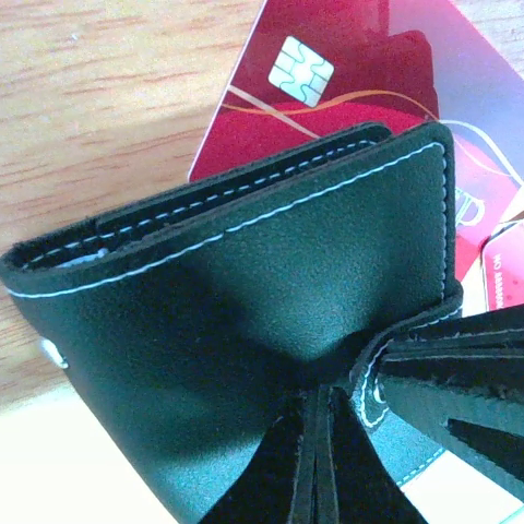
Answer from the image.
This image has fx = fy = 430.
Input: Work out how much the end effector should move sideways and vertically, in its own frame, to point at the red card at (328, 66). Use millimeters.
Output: Go 2 mm to the right and 70 mm up.
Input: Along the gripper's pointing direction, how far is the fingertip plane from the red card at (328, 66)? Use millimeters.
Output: Roughly 13 mm ahead of the tips.
